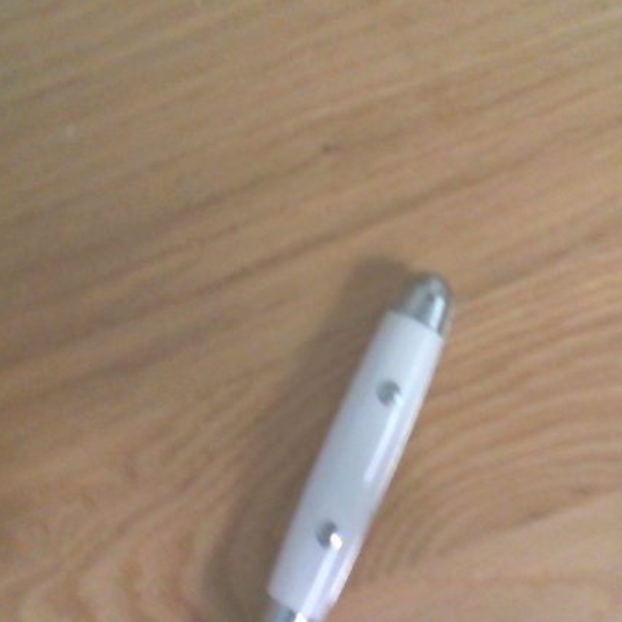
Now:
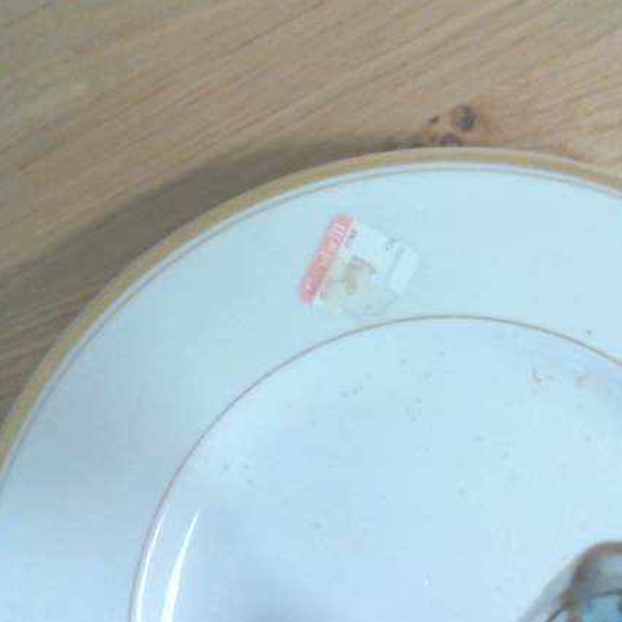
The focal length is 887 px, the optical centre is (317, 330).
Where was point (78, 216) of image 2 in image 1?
out of view
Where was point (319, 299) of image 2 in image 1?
out of view
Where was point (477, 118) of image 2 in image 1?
out of view
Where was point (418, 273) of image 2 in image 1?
out of view
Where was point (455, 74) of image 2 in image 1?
out of view
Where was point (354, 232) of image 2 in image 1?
out of view
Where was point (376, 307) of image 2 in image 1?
out of view
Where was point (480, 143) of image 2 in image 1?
out of view
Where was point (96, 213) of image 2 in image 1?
out of view
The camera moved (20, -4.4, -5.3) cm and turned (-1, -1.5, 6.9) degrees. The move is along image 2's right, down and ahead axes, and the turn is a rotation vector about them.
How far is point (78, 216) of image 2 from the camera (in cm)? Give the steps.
Same point in image 1: out of view, so can't triangulate
Estimated depth ≈ 26.3 cm
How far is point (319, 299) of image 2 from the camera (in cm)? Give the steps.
Same point in image 1: out of view, so can't triangulate
Estimated depth ≈ 23.8 cm
